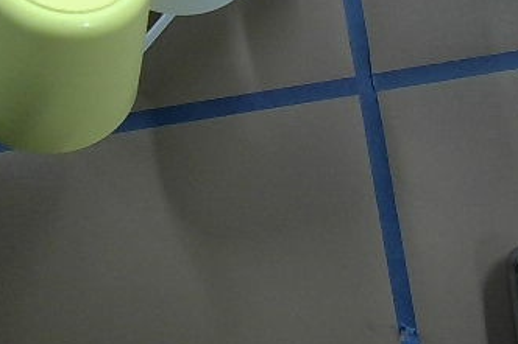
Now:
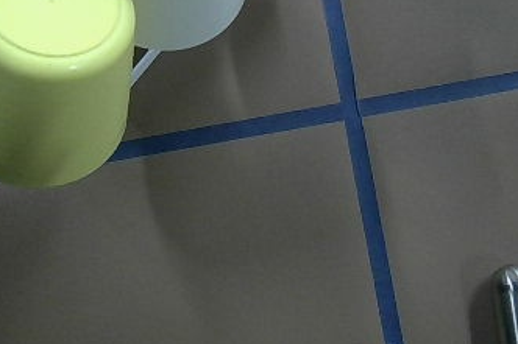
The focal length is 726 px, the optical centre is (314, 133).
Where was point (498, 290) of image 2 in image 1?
[514, 269]
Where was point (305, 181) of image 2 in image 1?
[317, 156]
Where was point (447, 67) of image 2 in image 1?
[464, 42]
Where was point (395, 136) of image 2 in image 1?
[410, 111]
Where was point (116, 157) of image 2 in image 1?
[125, 128]
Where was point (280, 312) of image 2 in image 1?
[290, 289]
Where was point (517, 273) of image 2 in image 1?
out of view
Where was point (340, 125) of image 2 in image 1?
[354, 99]
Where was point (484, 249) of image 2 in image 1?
[499, 229]
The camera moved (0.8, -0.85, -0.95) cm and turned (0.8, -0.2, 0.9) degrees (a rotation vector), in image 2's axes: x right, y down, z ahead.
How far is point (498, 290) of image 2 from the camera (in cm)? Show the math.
In image 1: (514, 269)
Lens distortion: small
Corrected for the turn = (514, 269) rotated by (-0.8, 0.2, -0.9) degrees = (519, 276)
Shift in x = 519 − 498 = 21 px
Pixels from centre = 519 − 314 = 205 px
Depth = (focal length × move right − pixels from centre × move ahead) / shift = (726 × 0.8 − 205 × (-0.95)) / 21 = (580.8 − (-194.75)) / 21 = 775.55 / 21 = 36.9 cm
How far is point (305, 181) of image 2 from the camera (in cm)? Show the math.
In image 1: (317, 156)
Lens distortion: small
Corrected for the turn = (317, 156) rotated by (-0.8, 0.2, -0.9) degrees = (320, 166)
Shift in x = 320 − 305 = 15 px
Pixels from centre = 320 − 314 = 6 px
Depth = (focal length × move right − pixels from centre × move ahead) / shift = (726 × 0.8 − 6 × (-0.95)) / 15 = (580.8 − (-5.7)) / 15 = 586.5 / 15 = 39.1 cm
